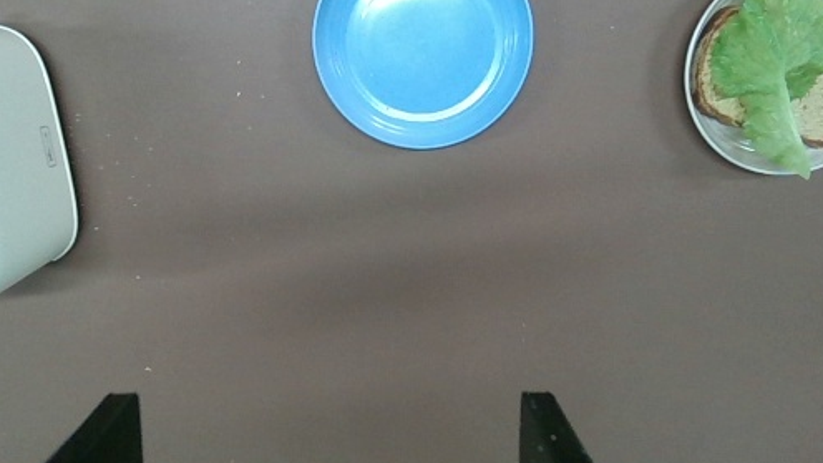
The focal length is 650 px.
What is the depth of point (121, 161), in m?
0.626
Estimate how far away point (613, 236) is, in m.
0.634
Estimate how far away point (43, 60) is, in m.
0.607
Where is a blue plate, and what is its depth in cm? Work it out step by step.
Location: (422, 27)
Endpoints: (314, 37), (531, 37)
Size in pixels = 531 - 314 = 217 px
Real size ≈ 19.7 cm
Depth = focal length × real size / size in pixels = 650 × 19.7 / 217 = 59.0 cm
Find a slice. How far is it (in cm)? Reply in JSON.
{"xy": [817, 110], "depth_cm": 59.0}
